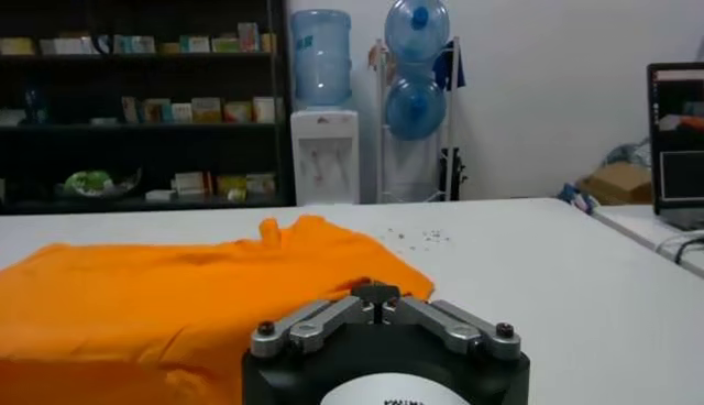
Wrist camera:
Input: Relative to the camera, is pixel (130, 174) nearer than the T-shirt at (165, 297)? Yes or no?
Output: No
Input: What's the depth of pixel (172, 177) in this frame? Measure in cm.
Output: 199.9cm
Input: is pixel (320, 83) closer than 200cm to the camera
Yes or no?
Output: Yes
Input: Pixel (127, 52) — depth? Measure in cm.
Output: 164.6cm
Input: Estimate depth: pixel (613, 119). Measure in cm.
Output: 192.8cm
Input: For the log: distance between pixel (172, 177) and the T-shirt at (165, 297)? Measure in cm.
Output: 179.2cm
